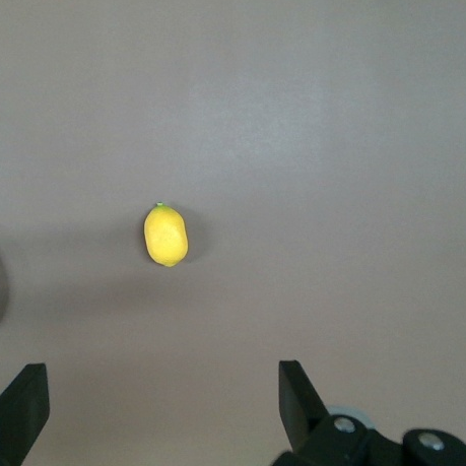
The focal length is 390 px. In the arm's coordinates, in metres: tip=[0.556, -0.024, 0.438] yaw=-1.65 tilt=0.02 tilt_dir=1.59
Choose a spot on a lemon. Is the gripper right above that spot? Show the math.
Lemon: pixel (165, 236)
Where the gripper would land: (187, 229)
Offset right in the picture ≈ -0.028 m
Offset up in the picture ≈ -0.002 m
Picture right, in the arm's axes = (cos(yaw), sin(yaw)) = (cos(-1.65), sin(-1.65)) = (-0.079, -0.997)
Picture up, in the arm's axes = (-sin(yaw), cos(yaw)) = (0.997, -0.079)
Move = offset right * picture right + offset up * picture up = -0.028 * (-0.079, -0.997) + (-0.002) * (0.997, -0.079) = (0.000, 0.028) m
Target = tip + move = (0.556, -0.024) + (0.000, 0.028) = (0.556, 0.004) m
Distance to move = sqrt(0.000^2 + 0.028^2) = 0.028 m
Lined up (within 0.02 m)? 0.028 >= 0.02, so no
